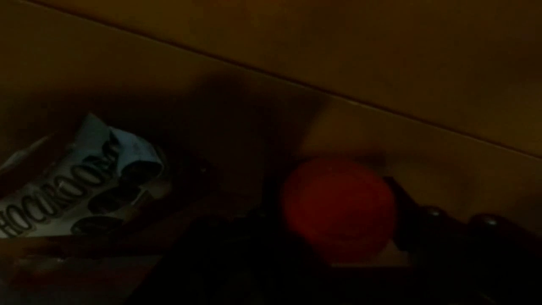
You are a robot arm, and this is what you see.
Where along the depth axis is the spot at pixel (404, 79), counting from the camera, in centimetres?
12.7 centimetres

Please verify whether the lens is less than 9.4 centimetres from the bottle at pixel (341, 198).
no

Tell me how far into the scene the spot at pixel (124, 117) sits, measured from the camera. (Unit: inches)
5.4 inches

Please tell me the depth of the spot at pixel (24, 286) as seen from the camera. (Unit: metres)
0.189 metres

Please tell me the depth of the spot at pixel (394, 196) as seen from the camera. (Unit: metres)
0.140 metres

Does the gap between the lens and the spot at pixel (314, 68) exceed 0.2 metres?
no

